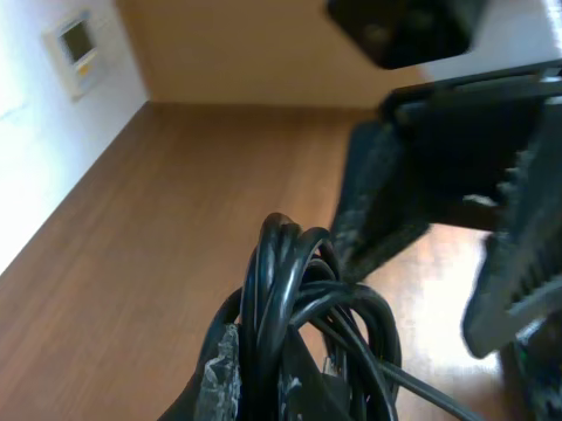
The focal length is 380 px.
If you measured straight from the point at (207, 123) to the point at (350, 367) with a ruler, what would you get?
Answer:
It comes to 806 mm.
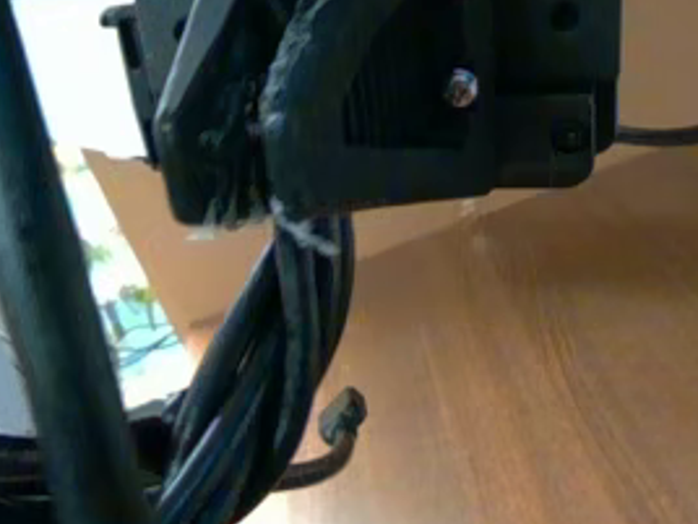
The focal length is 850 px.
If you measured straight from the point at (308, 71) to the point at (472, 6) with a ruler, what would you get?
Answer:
It comes to 56 mm.
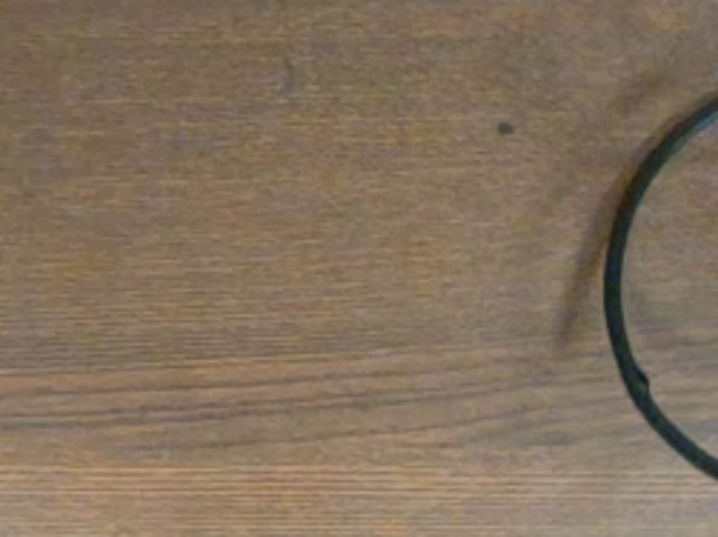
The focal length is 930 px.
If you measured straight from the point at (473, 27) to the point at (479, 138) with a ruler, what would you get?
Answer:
It comes to 40 mm.
